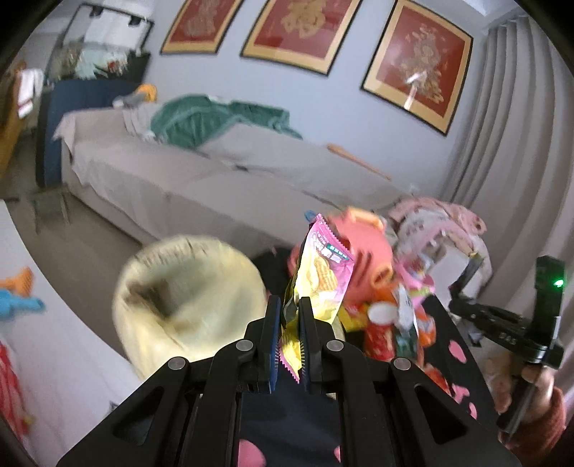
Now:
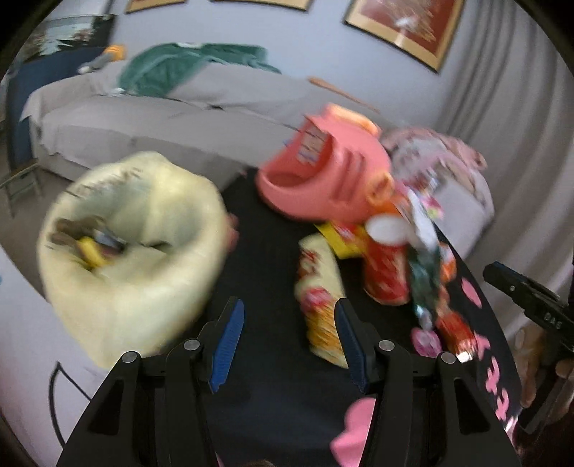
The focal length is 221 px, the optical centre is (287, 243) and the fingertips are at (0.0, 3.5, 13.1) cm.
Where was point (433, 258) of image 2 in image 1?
[410, 334]
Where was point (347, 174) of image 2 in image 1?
[357, 268]
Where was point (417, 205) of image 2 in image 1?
[403, 296]
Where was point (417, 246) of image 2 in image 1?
[399, 327]
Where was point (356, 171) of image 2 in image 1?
[364, 266]
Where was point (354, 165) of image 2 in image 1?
[363, 262]
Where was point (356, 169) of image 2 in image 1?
[364, 264]
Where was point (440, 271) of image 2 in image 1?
[418, 340]
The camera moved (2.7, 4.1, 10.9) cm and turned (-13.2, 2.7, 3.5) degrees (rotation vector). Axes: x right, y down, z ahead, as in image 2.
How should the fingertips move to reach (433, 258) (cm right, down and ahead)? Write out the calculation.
In image 1: (410, 334)
Lens distortion: too large to triangulate
Estimated depth ≈ 17.6 cm
Right of the camera ≈ 13.9 cm
Down from the camera ≈ 1.5 cm
Offset = (right, down, depth) - fingertips = (13.9, 1.5, 17.6) - (0.0, 3.5, 13.1) = (13.9, -2.0, 4.5) cm
Between the fingers? no
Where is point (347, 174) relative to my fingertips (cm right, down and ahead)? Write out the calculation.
In image 1: (357, 268)
Lens distortion: too large to triangulate
Estimated depth ≈ 27.6 cm
Right of the camera ≈ 7.9 cm
Down from the camera ≈ -9.2 cm
Offset = (right, down, depth) - fingertips = (7.9, -9.2, 27.6) - (0.0, 3.5, 13.1) = (7.9, -12.7, 14.5) cm
Between the fingers? no
